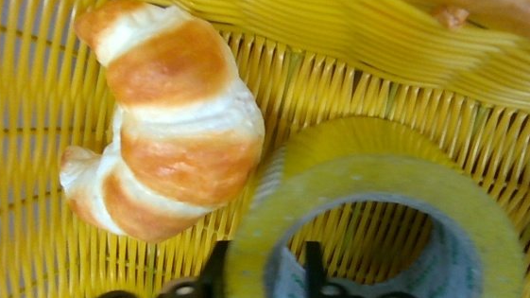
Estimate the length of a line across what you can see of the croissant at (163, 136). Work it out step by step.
Actual size ≈ 9.4 cm
Edges: (153, 243), (177, 6)
Size in pixels = sqrt((177 - 153)^2 + (243 - 6)^2) = 238 px
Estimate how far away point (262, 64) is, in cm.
16.7
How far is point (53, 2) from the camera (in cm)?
13.6
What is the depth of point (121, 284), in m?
0.205
